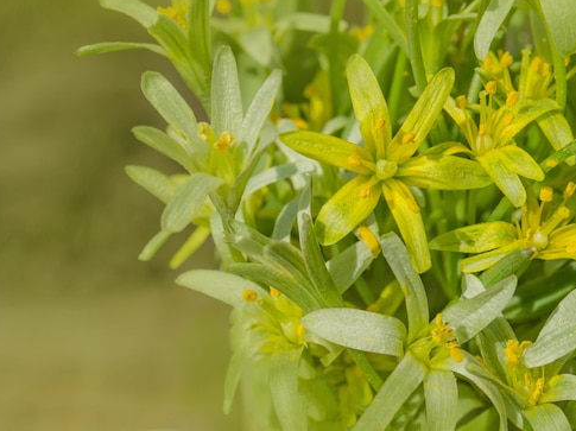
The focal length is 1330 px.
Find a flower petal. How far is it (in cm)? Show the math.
Pixel: (368, 106)
Edge pixels: (354, 55), (383, 157)
Span in pixels = sqrt((383 - 354)^2 + (157 - 55)^2) = 106 px
Physical span ≈ 1.3 cm
Depth = focal length * physical span / span in pixels = 1330 * 1.3 / 106 = 16.3 cm
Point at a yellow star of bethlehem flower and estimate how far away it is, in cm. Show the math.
Pixel: (387, 162)
Edge pixels: (366, 62), (416, 268)
Span in pixels = sqrt((416 - 366)^2 + (268 - 62)^2) = 212 px
Physical span ≈ 2.6 cm
Depth = focal length * physical span / span in pixels = 1330 * 2.6 / 212 = 16.3 cm
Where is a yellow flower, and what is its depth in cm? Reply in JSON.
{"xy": [535, 234], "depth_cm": 16.5}
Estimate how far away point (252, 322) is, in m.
0.18
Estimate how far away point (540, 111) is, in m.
0.16
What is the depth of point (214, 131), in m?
0.17
